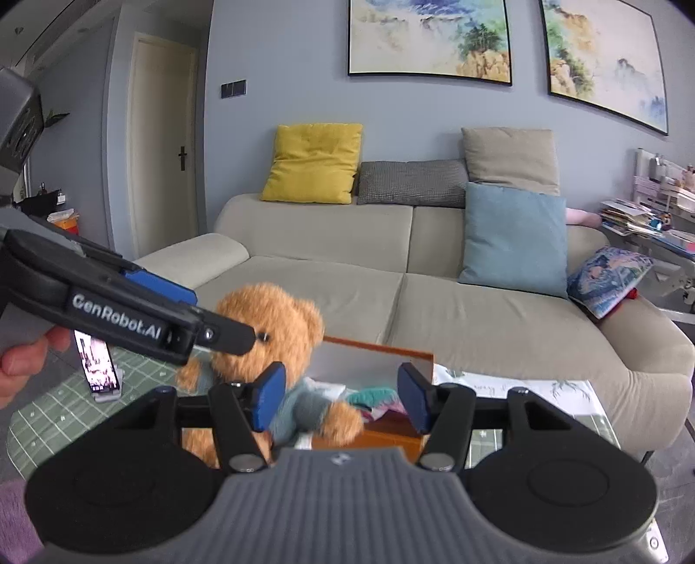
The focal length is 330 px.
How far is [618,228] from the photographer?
100.8 cm

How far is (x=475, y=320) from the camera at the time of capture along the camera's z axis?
86.8 cm

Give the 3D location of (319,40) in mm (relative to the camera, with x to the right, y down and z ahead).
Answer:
(-123, -1264, 1276)

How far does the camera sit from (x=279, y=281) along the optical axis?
1.15 meters

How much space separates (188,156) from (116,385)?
292.6 cm

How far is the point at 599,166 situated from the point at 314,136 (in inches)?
54.70

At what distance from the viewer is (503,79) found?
43.25 inches

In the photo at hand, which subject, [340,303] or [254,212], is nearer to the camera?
[340,303]

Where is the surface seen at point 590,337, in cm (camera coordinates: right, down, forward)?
(74.5, 13.7, 77.1)

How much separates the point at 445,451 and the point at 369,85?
63.40 inches

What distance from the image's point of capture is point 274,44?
1.33 metres

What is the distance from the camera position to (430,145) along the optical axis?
1.34 m

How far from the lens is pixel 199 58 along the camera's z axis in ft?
7.85

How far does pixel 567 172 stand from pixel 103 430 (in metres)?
1.67

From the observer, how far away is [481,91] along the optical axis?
117.4 cm

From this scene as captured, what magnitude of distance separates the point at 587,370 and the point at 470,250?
634mm

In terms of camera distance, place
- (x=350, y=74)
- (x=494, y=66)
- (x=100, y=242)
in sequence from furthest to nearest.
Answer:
(x=100, y=242), (x=350, y=74), (x=494, y=66)

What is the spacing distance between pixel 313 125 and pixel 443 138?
2.000 feet

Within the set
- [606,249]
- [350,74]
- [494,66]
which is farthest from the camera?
[350,74]

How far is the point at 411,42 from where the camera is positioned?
1147mm

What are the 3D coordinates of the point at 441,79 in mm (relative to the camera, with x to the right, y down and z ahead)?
(449, -973, 1206)

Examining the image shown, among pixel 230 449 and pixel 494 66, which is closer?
pixel 230 449

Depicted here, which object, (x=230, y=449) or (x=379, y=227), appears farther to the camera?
(x=379, y=227)
